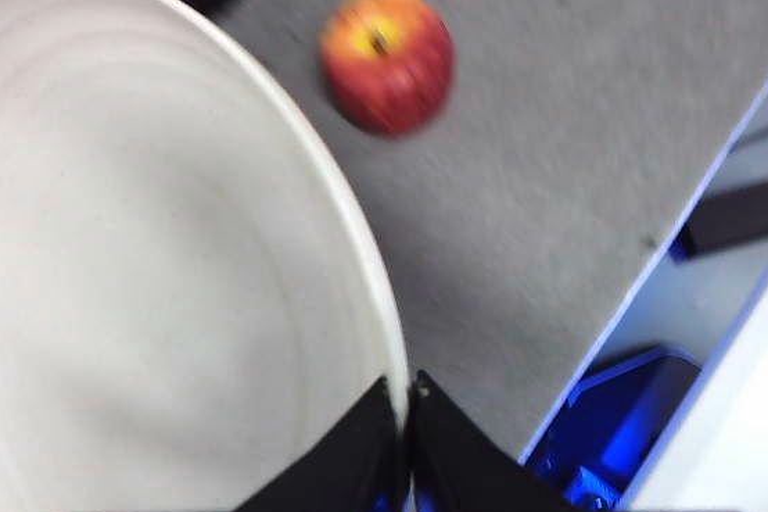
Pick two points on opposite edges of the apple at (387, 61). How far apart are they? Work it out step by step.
Real size: about 7.8 cm
Edges: (340, 113), (435, 10)
Apparent size = sqrt((435 - 340)^2 + (113 - 10)^2) = 140 px
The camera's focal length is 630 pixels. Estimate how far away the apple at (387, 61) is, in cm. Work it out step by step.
Depth = focal length * real size / apparent size = 630 * 7.8 / 140 = 35.1 cm
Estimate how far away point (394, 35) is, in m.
0.343
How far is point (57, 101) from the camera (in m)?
0.173
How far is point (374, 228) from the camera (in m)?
0.357
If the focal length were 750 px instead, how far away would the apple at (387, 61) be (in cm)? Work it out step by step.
Depth = focal length * real size / apparent size = 750 * 7.8 / 140 = 41.8 cm
